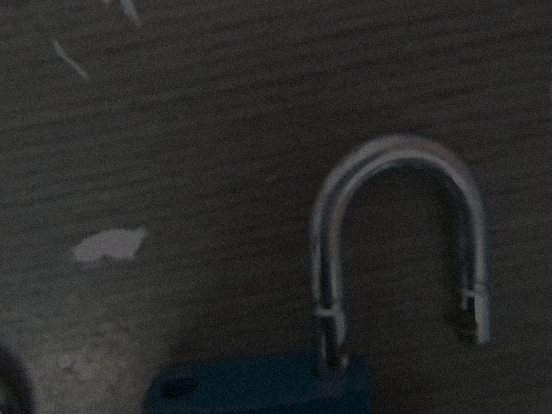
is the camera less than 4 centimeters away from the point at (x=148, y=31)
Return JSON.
{"value": false}
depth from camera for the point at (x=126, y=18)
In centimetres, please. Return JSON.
{"value_cm": 8.6}
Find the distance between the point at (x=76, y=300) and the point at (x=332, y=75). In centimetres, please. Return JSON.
{"value_cm": 5.8}
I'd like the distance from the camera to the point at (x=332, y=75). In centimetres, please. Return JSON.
{"value_cm": 8.8}
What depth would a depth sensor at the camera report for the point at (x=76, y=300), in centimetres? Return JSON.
{"value_cm": 9.7}
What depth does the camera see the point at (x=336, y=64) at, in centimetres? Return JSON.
{"value_cm": 8.7}
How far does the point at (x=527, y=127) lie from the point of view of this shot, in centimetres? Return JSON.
{"value_cm": 8.9}
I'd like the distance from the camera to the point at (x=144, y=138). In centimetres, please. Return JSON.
{"value_cm": 9.0}
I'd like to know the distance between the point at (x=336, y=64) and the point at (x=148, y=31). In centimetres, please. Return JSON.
{"value_cm": 3.2}
